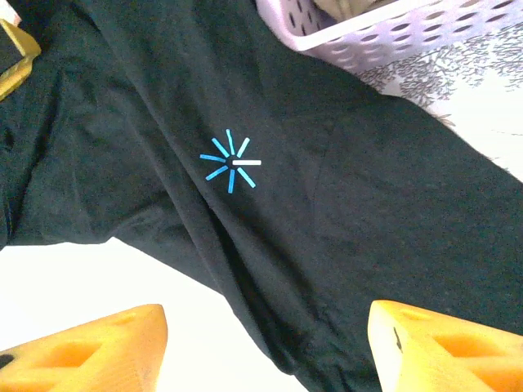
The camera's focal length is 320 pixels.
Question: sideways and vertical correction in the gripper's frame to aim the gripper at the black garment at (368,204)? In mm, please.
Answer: 71 mm to the right, 25 mm down

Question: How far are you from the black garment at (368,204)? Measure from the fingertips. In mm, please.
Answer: 144 mm

